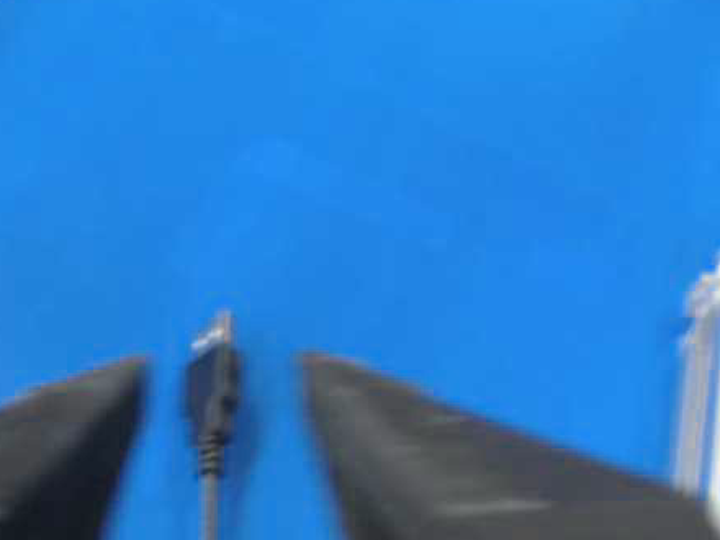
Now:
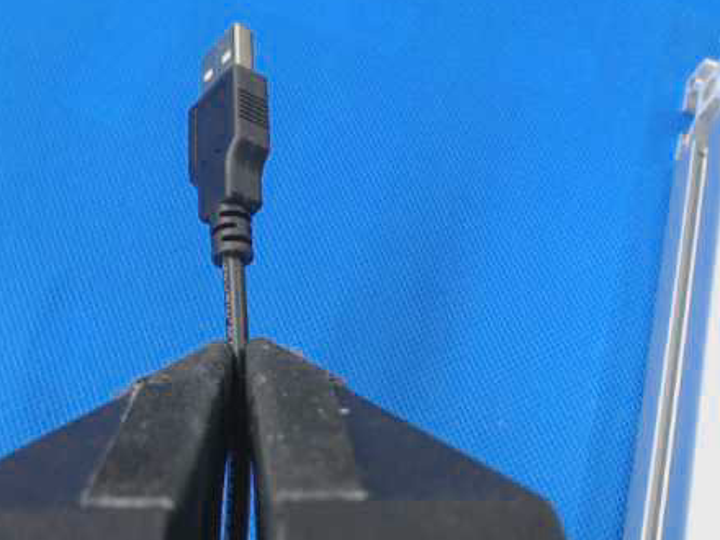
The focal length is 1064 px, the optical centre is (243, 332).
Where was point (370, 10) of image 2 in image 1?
[422, 215]
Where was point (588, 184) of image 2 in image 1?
[605, 370]
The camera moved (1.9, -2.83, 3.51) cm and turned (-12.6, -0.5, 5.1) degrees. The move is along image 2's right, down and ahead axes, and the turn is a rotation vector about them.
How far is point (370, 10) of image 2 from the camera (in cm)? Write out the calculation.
In image 1: (422, 215)
Lens distortion: small
Corrected for the turn = (422, 215) rotated by (12.6, 0.5, -5.1) degrees = (419, -49)
Parallax in y = -49 − 10 = -59 px
Pixels from centre = -49 − 332 = -381 px
Depth = (focal length × move down − pixels from centre × move ahead) / parallax = (1064 × (-2.83) − (-381) × 3.51) / (-59) = (-3011.12 − (-1337.31)) / (-59) = -1673.81 / (-59) = 28.4 cm
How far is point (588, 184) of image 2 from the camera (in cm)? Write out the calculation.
In image 1: (605, 370)
Lens distortion: small
Corrected for the turn = (605, 370) rotated by (12.6, 0.5, -5.1) degrees = (614, 100)
Parallax in y = 100 − 184 = -84 px
Pixels from centre = 100 − 332 = -232 px
Depth = (focal length × move down − pixels from centre × move ahead) / parallax = (1064 × (-2.83) − (-232) × 3.51) / (-84) = (-3011.12 − (-814.32)) / (-84) = -2196.8 / (-84) = 26.2 cm
